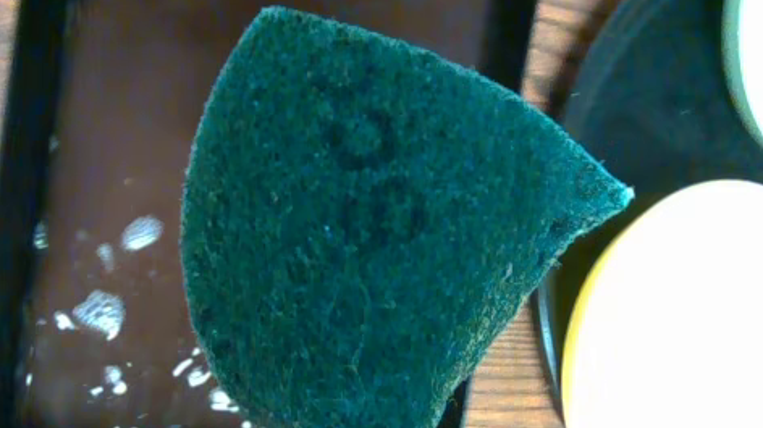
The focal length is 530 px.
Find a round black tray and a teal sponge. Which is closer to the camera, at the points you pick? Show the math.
Round black tray: at (652, 117), depth: about 26.4 cm
Teal sponge: at (393, 193), depth: about 6.9 cm
Comparison: 6.9 < 26.4
Answer: teal sponge
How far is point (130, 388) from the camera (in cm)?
22.2
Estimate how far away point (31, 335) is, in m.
0.211
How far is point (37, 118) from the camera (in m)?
0.195
